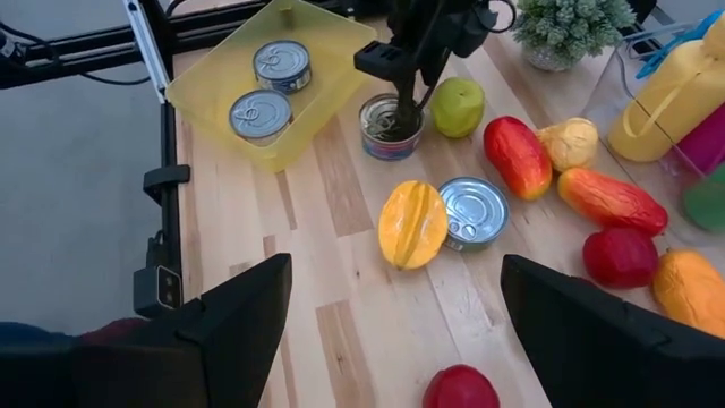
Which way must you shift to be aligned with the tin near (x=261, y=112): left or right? Left
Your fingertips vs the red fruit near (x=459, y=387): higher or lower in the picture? Higher
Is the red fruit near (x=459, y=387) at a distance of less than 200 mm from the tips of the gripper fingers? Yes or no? No
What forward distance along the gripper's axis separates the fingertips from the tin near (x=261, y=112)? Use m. About 0.418 m
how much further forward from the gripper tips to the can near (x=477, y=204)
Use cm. About 30.1 cm
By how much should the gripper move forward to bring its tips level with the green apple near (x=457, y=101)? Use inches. About 15.0 in
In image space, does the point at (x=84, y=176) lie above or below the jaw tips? Above
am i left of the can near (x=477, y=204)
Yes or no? Yes
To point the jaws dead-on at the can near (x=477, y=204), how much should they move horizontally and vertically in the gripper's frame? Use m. Right by 0.122 m, down by 0.092 m
